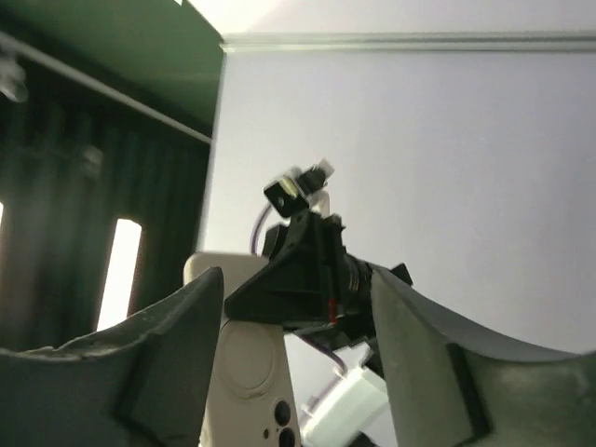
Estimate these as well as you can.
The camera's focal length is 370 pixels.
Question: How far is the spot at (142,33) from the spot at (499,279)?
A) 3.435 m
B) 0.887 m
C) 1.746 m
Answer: C)

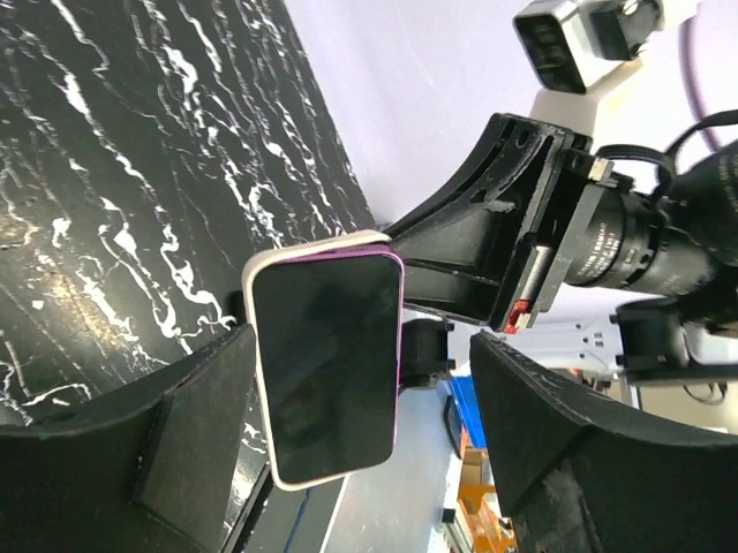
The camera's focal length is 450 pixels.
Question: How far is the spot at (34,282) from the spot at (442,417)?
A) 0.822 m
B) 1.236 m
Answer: A)

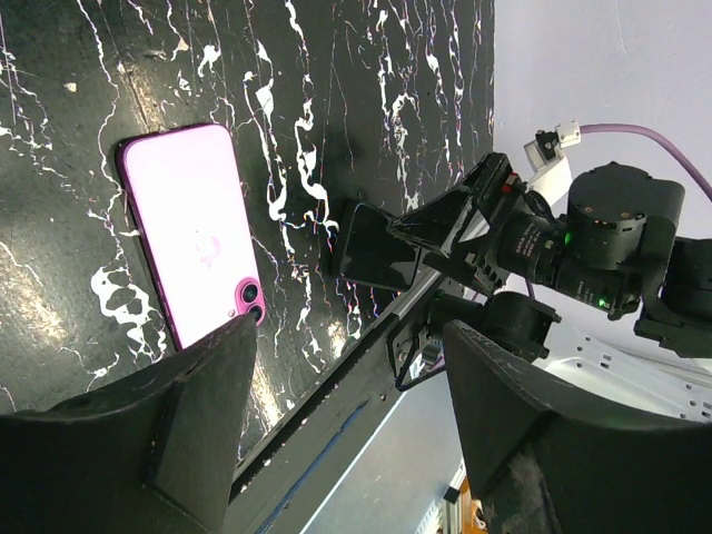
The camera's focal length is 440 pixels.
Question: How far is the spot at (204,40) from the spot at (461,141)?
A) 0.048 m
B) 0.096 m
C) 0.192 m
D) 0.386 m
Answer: D)

